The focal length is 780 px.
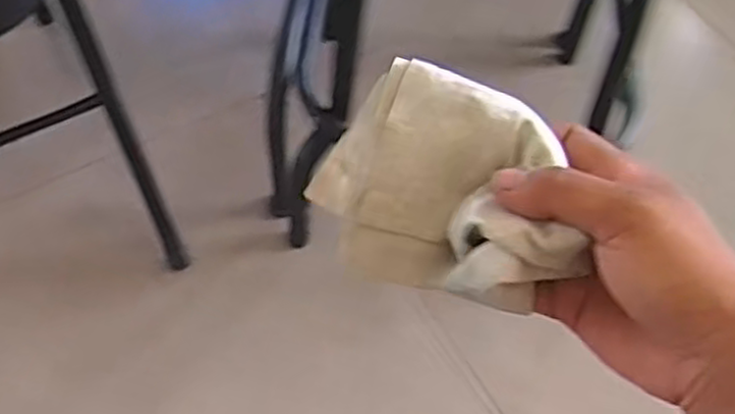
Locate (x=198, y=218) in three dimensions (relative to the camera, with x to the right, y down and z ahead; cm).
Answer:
(-19.3, 1.3, 88.3)

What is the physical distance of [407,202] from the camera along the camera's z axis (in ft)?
1.213

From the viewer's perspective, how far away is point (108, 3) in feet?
3.333

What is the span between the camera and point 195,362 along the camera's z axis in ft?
2.679

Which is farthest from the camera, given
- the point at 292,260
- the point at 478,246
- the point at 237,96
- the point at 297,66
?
the point at 237,96

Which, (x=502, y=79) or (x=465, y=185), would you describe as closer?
(x=465, y=185)

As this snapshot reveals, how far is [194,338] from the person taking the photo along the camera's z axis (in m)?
0.828

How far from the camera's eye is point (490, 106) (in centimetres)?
36.4

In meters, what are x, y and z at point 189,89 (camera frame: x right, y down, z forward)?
(-0.224, -0.149, 0.981)

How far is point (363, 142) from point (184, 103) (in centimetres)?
63.0

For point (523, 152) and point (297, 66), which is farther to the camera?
point (297, 66)

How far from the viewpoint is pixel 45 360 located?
823 millimetres

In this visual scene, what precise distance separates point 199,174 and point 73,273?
17.7 centimetres

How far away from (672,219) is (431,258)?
112 mm

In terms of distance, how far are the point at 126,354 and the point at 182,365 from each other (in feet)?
0.206

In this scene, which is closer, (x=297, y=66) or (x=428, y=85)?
(x=428, y=85)

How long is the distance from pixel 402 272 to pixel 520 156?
78 mm

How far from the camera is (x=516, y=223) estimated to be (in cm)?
33.5

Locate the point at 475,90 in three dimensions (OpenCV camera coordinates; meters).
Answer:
(0.052, -0.056, 0.374)

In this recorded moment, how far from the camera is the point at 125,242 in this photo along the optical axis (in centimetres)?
87.6

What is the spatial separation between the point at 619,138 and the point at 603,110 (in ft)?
0.157

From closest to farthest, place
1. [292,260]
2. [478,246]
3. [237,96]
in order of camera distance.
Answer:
[478,246] < [292,260] < [237,96]

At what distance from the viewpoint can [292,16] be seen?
775mm
